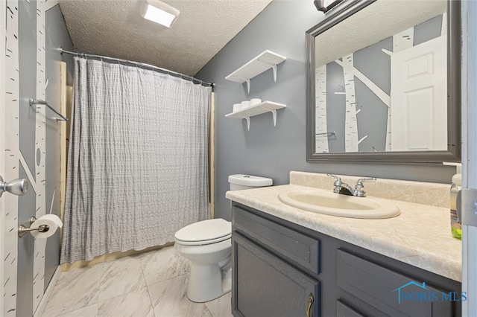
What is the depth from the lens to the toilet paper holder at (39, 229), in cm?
101.6
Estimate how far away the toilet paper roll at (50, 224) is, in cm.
106.5
